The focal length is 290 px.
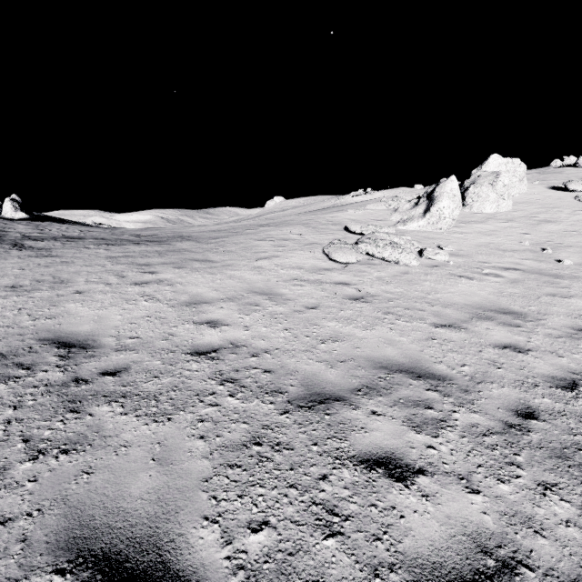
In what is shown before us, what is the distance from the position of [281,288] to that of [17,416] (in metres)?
5.59

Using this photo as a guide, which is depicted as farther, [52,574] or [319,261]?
[319,261]

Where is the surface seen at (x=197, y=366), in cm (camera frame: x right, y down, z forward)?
(-147, 120, 459)

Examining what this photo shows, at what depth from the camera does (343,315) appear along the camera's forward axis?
656 centimetres

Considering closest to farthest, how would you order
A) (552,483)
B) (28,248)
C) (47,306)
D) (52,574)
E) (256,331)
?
(52,574) → (552,483) → (256,331) → (47,306) → (28,248)

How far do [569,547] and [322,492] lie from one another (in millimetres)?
2062

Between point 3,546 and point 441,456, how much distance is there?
3.95 meters

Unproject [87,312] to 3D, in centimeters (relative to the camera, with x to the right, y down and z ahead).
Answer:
(-441, 46, 632)

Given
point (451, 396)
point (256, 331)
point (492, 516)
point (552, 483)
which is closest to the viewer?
point (492, 516)

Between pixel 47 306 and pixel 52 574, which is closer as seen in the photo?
pixel 52 574

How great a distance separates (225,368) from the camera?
457 cm

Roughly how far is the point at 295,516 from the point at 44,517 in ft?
6.83

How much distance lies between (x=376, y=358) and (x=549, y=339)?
3902 mm

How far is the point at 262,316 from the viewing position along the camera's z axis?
6398mm

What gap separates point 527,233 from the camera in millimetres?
13391

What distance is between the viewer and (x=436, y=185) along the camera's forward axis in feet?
49.1

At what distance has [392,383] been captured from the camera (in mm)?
4371

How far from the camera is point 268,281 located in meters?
8.43

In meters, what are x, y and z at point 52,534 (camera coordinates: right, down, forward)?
(-1.88, 1.92, 2.29)

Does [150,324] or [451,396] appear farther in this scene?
[150,324]

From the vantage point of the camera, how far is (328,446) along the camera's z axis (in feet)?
10.5

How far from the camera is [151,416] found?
353 cm

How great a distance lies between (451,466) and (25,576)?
3.71m
